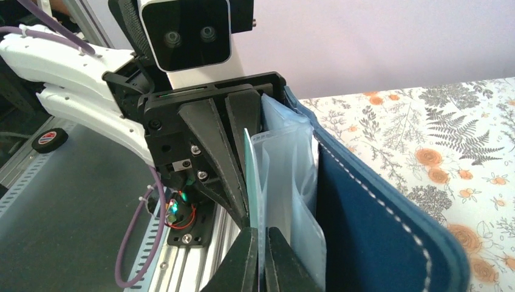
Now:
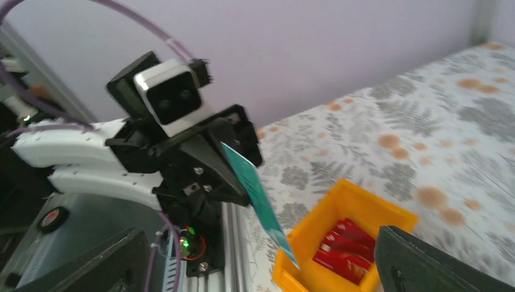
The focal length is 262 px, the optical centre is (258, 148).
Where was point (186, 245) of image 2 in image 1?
[174, 209]
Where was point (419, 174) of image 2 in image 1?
[455, 207]
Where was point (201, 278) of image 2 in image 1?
[182, 249]
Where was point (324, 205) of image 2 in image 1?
hidden
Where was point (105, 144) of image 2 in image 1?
[103, 77]
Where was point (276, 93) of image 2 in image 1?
[313, 67]
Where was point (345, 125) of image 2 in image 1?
[382, 124]
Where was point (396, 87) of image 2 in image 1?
[455, 96]
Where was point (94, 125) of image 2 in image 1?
[95, 49]
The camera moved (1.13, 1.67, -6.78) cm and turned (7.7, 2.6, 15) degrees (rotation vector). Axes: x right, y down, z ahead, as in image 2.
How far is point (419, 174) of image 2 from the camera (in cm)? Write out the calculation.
Same point in image 1: (455, 207)
Lens distortion: small
Corrected for the turn = (455, 207) rotated by (-7.7, -2.6, -15) degrees = (455, 190)
Parallax in x = 455 − 419 = 36 px
Pixels from centre = 455 − 258 = 197 px
Depth = (focal length × move right − pixels from centre × move ahead) / parallax = (262 × 1.13 − 197 × (-6.78)) / 36 = (296.06 − (-1335.66)) / 36 = 1631.72 / 36 = 45.3 cm
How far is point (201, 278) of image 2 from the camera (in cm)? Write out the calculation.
Same point in image 1: (182, 249)
Lens distortion: small
Corrected for the turn = (182, 249) rotated by (-7.7, -2.6, -15) degrees = (199, 313)
Parallax in y = 313 − 278 = 35 px
Pixels from centre = 313 − 148 = 165 px
Depth = (focal length × move down − pixels from centre × move ahead) / parallax = (262 × 1.67 − 165 × (-6.78)) / 35 = (437.54 − (-1118.7)) / 35 = 1556.24 / 35 = 44.5 cm
